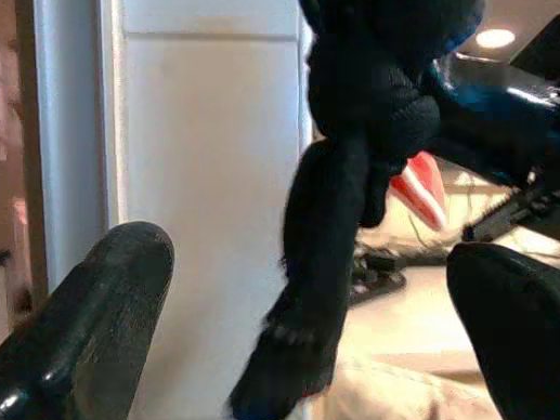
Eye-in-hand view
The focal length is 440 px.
Does the spot at column 178, row 155 fall at a range of less than 60 centimetres from the camera?
A: Yes
B: No

A

Guess how far the spot at column 177, row 11 is from the lens.
A: 52.7 centimetres
B: 17.8 centimetres
C: 90.5 centimetres
D: 30.7 centimetres

D

Measure the straight-line distance from the spot at column 178, row 155 to the spot at column 177, row 11.
A: 5.5 centimetres
B: 10.1 centimetres

B

How far does the camera sit from the spot at column 263, row 84?
A: 16.6 centimetres
B: 32.6 centimetres
C: 8.4 centimetres

B

